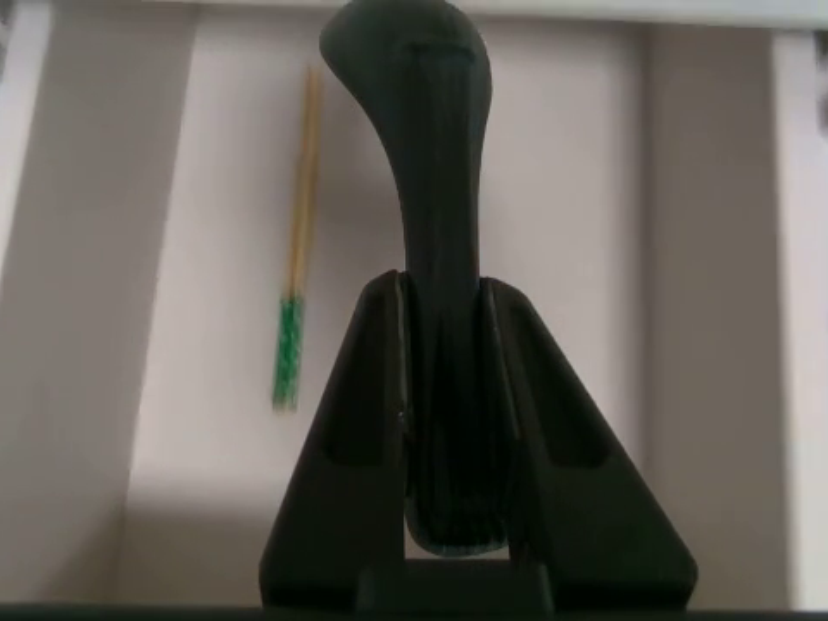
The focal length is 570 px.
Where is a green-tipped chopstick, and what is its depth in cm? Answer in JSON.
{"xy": [290, 330], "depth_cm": 37.0}
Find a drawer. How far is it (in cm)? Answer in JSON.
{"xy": [111, 457], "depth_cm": 32.9}
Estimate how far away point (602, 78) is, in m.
0.376
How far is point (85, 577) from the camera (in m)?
0.310
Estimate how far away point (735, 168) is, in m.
0.258
